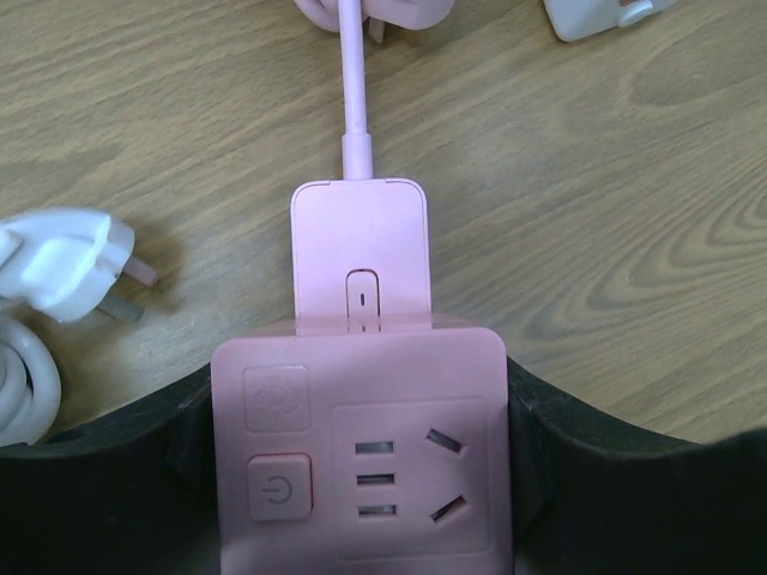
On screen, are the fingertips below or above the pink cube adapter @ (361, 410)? above
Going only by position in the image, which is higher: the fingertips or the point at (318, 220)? the point at (318, 220)
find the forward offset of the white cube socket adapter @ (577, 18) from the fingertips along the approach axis about 4.4in
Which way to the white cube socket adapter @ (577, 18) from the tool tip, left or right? right
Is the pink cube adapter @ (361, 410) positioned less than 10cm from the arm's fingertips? yes
